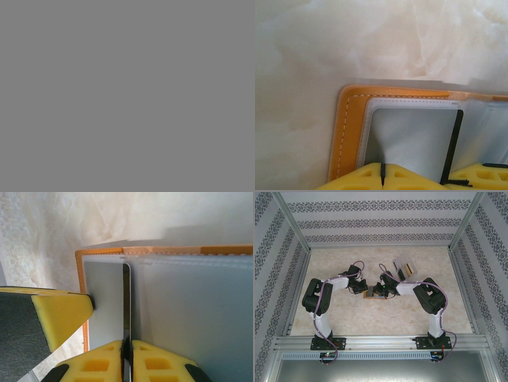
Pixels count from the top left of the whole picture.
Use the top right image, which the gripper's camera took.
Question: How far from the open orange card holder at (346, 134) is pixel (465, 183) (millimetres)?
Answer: 79 millimetres

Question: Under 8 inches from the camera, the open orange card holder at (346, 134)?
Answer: yes

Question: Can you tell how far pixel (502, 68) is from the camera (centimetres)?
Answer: 13.5 centimetres

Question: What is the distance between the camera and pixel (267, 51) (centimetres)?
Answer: 6.1 centimetres

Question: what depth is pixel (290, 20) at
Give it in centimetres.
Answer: 6.1 centimetres

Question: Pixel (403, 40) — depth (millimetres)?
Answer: 86 millimetres

